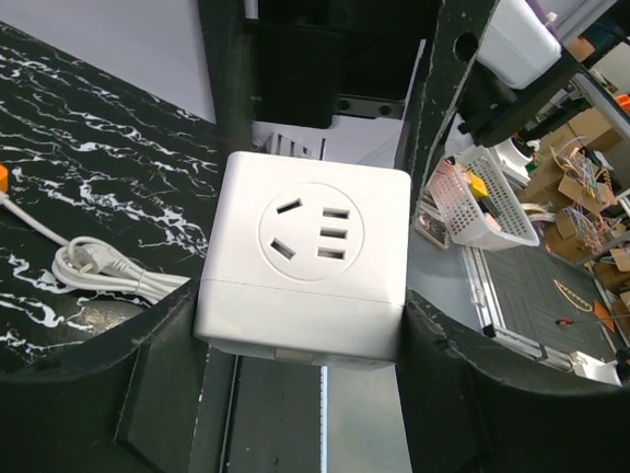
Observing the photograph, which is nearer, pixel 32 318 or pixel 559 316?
pixel 32 318

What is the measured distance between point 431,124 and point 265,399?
0.459 meters

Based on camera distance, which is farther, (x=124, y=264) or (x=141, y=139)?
(x=141, y=139)

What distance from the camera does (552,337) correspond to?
9.013ft

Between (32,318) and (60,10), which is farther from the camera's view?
(60,10)

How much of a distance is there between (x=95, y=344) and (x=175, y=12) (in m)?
0.726

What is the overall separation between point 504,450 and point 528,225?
3.703 feet

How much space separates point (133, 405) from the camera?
7.9cm

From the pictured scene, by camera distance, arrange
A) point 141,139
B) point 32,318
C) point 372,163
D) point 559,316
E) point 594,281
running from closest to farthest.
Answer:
1. point 32,318
2. point 141,139
3. point 372,163
4. point 559,316
5. point 594,281

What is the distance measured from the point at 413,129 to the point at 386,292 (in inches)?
2.65

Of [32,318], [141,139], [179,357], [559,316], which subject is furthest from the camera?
[559,316]

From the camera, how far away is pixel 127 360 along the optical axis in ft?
0.252

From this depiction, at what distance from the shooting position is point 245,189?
12.8cm

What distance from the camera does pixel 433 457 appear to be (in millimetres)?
97

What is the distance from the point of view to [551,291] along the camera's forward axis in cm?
312.1

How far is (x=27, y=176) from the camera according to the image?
52.1 cm

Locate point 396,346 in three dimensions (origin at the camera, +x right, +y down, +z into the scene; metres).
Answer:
(0.022, 0.030, 0.117)

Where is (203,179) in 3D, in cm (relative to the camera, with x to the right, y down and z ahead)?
(-18.0, -9.3, 68.7)

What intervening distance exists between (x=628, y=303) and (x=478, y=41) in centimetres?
407.0

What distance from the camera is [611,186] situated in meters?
3.951

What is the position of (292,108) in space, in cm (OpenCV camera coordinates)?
(-1.1, -6.1, 20.5)

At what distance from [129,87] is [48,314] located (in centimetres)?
42.8

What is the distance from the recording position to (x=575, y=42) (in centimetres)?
86.7
